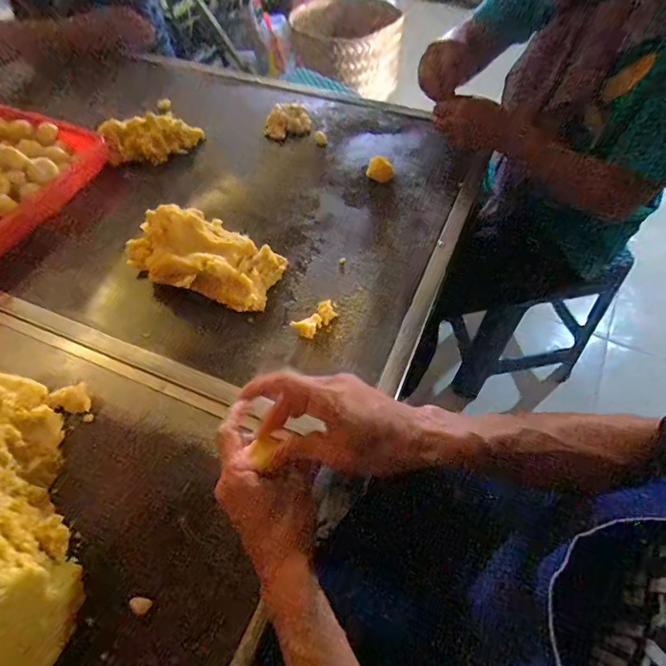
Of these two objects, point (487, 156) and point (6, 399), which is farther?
point (487, 156)

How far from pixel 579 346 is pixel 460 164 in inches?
24.69

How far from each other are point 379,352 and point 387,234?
0.176 meters

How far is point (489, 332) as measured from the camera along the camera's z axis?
3.845 feet

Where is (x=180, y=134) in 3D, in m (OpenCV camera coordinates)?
(-0.242, -0.314, 0.683)

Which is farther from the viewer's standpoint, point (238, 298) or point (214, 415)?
point (238, 298)

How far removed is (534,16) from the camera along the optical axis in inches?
31.61

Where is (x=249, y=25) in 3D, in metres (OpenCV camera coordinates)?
(-0.353, -1.304, 1.827)

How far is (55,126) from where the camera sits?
2.169ft

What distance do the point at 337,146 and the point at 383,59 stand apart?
125.2 centimetres

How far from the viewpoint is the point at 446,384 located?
1.271 meters

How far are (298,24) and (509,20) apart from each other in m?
1.101

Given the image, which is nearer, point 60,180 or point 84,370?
point 84,370

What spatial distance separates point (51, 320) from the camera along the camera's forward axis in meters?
0.521

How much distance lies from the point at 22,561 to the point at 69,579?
3.8cm

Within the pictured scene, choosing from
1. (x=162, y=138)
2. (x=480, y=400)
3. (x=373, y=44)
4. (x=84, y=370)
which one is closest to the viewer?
(x=84, y=370)

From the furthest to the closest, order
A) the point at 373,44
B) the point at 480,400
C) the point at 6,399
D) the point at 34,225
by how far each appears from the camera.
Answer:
the point at 373,44
the point at 480,400
the point at 34,225
the point at 6,399

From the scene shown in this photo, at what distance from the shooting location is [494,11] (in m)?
0.851

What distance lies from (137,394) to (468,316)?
2.935ft

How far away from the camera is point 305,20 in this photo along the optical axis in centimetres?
162.7

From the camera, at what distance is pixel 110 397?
47.0 centimetres

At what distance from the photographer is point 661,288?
1647 mm

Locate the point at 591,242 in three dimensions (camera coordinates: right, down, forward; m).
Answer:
(0.498, -0.175, 0.832)
